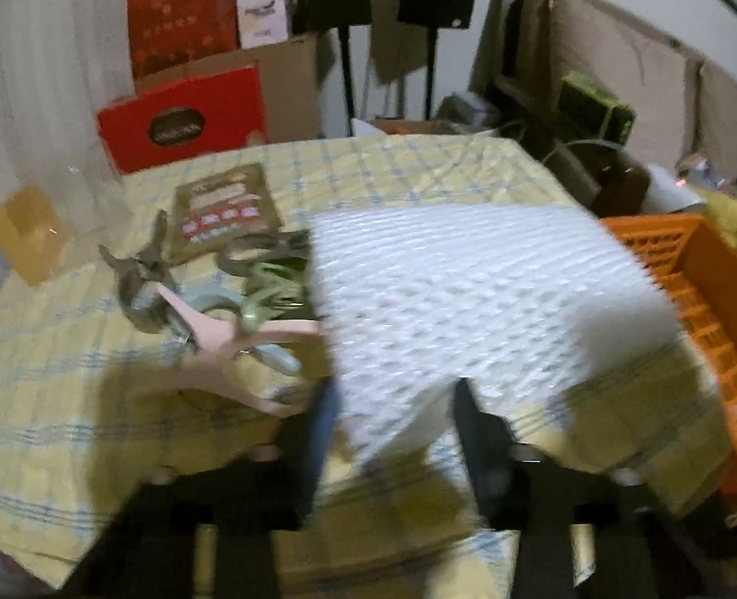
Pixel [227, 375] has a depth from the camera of 14.1 centimetres.
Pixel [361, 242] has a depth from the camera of 15.9 centimetres.
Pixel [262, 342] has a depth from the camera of 15.1 centimetres.
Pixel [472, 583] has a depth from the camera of 8.9 centimetres.
